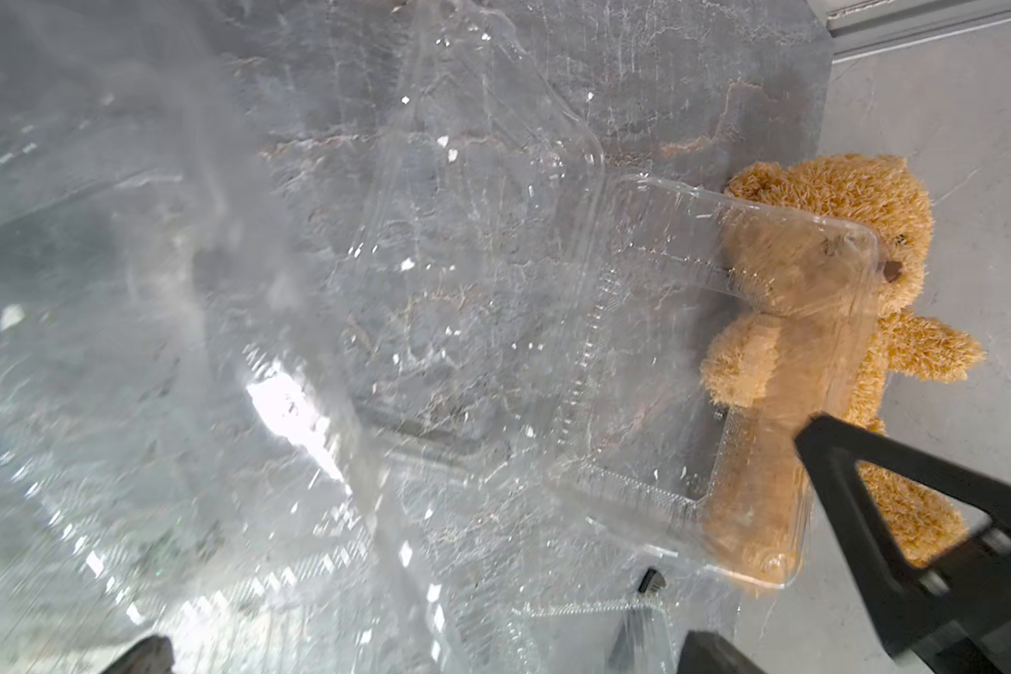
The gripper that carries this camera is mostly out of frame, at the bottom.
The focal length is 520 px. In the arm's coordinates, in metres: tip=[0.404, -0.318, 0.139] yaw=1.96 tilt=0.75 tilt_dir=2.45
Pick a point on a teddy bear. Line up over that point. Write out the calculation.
Teddy bear: pixel (849, 206)
Spot straight below the gripper: (213, 487)
Offset right in the image ≈ 0.398 m
Offset up in the image ≈ 0.119 m
Image right, in the arm's axes = (cos(yaw), sin(yaw)) = (cos(1.96), sin(1.96)) = (-0.379, 0.925)
Image up, in the arm's axes = (-sin(yaw), cos(yaw)) = (-0.925, -0.379)
Move = offset right · image right + offset up · image up = 0.398 · (-0.379, 0.925) + 0.119 · (-0.925, -0.379) = (-0.261, 0.323) m
Goal = tip + move = (0.404, -0.318) + (-0.261, 0.323) = (0.143, 0.005) m
Length of the move = √((-0.261)² + 0.323²) = 0.415 m
Already lined up (within 0.02 m)? 0.415 ≥ 0.02, so no
